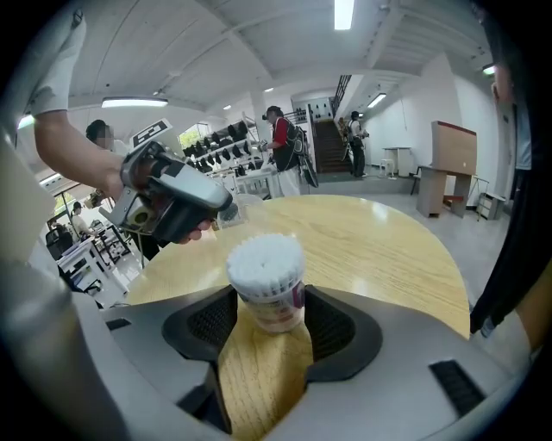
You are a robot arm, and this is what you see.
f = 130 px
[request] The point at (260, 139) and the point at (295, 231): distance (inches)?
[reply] 119.3
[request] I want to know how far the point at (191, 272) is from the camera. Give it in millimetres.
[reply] 208
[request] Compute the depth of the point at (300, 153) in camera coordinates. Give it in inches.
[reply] 62.0
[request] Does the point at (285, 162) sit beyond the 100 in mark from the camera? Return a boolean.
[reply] false
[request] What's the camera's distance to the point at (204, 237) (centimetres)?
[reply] 33.0
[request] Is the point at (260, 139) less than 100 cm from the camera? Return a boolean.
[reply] false
